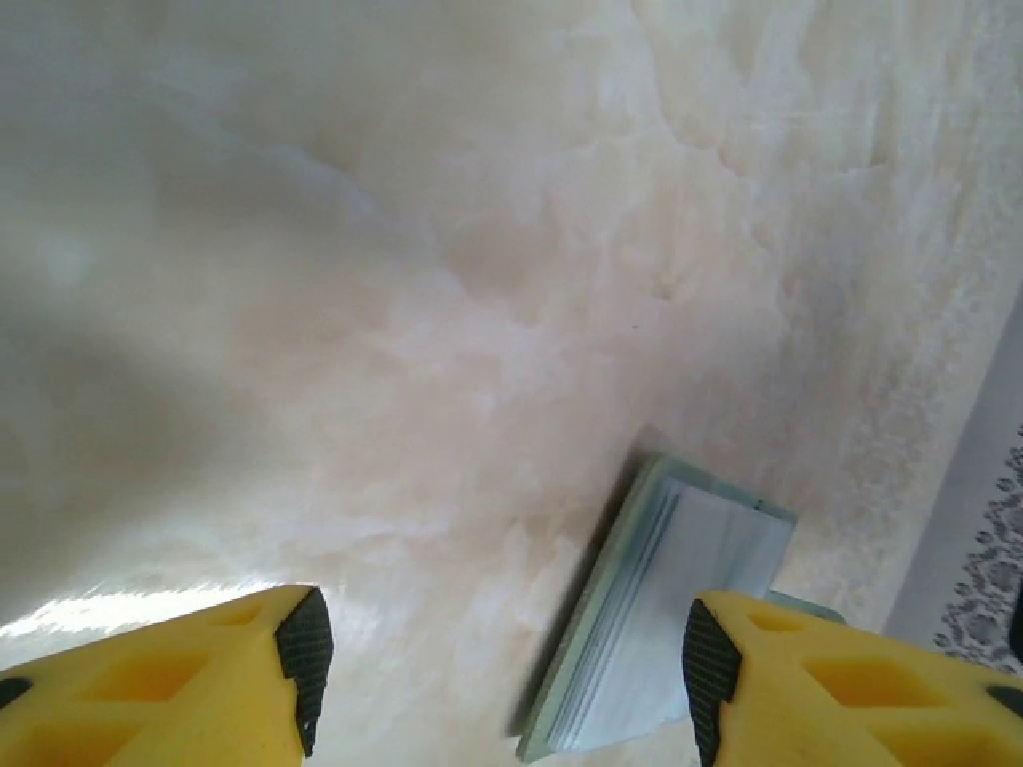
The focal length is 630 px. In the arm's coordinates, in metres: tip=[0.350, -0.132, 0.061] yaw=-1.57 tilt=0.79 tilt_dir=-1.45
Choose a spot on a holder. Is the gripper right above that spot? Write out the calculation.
Holder: at (664, 623)
Where the gripper would land: (338, 501)
Offset right in the image ≈ 0.111 m
Offset up in the image ≈ -0.090 m
Image right, in the arm's axes = (cos(yaw), sin(yaw)) = (cos(-1.57), sin(-1.57)) = (0.001, -1.000)
Image up, in the arm's axes = (-sin(yaw), cos(yaw)) = (1.000, 0.001)
Move = offset right × image right + offset up × image up = 0.111 × (0.001, -1.000) + (-0.090) × (1.000, 0.001) = (-0.090, -0.111) m
Goal = tip + move = (0.350, -0.132) + (-0.090, -0.111) = (0.260, -0.243) m
Distance to move = √((-0.090)² + (-0.111)²) = 0.143 m
Lined up (within 0.02 m)? 0.143 ≥ 0.02, so no
